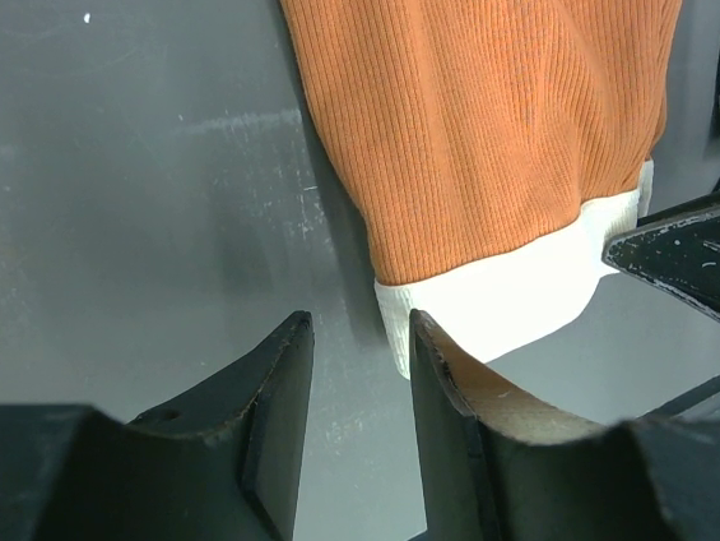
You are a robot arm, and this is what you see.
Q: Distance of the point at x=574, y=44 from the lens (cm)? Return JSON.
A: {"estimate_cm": 15.6}
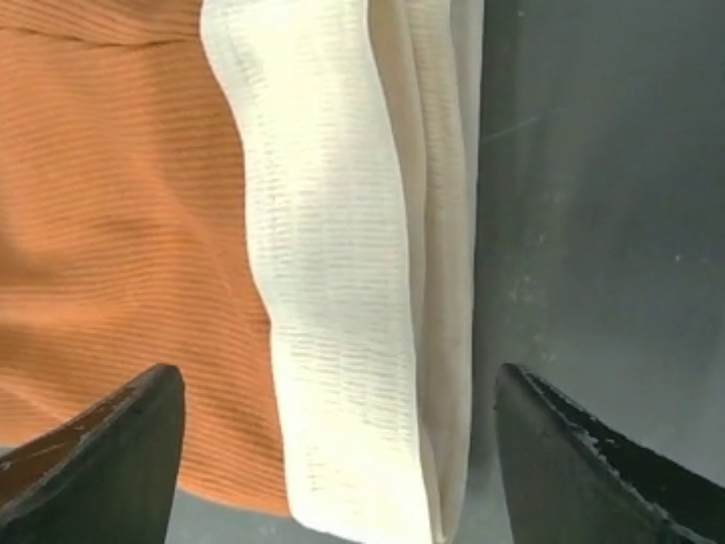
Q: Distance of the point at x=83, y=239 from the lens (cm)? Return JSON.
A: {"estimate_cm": 20.3}
